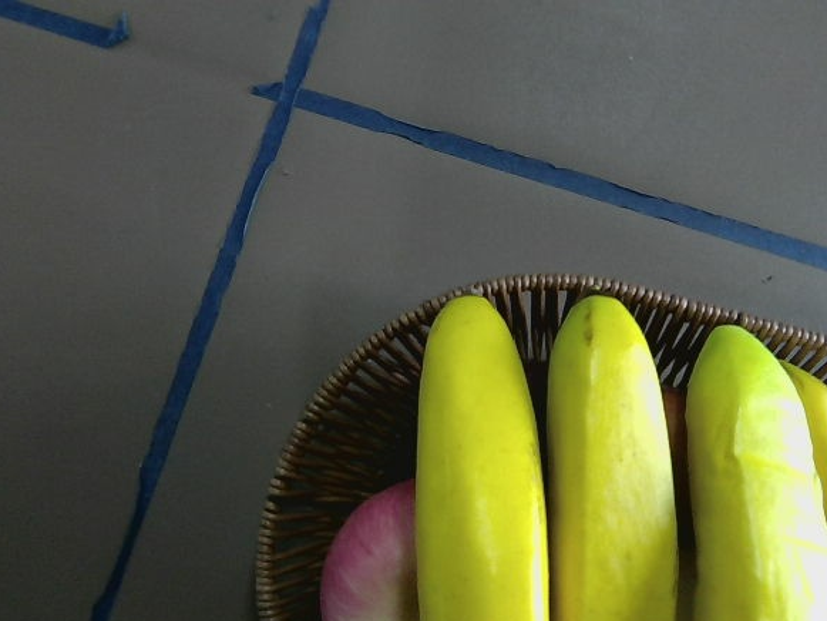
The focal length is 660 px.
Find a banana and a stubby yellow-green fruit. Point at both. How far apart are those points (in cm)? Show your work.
Banana: pixel (614, 534), depth ~ 18.6 cm
Stubby yellow-green fruit: pixel (480, 502), depth ~ 18.4 cm
Gap across the image ~ 3.9 cm
Depth gap = 18.6 - 18.4 = 0.2 cm
Total distance = sqrt(gap across the image**2 + depth gap**2) = sqrt(3.9**2 + 0.2**2) = 3.9 cm
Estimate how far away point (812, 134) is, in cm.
30.9
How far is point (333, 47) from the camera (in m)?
0.319
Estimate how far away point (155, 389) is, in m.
0.309
